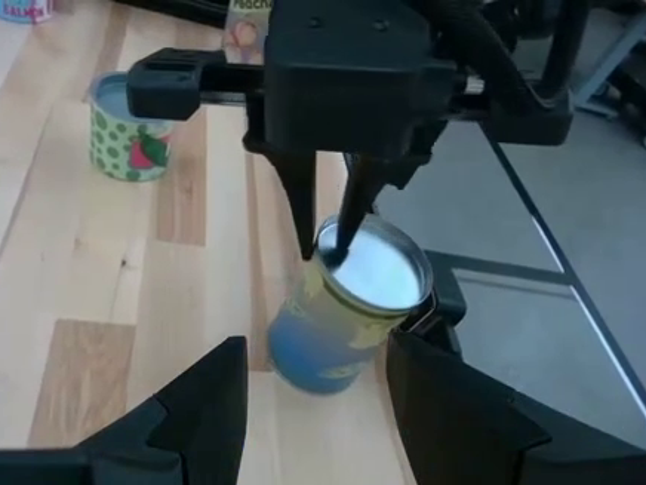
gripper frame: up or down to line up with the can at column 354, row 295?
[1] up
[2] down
[2] down
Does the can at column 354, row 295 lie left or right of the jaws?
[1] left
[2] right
[2] right
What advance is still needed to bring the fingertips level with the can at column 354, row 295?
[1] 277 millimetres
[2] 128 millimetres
[2] 128 millimetres
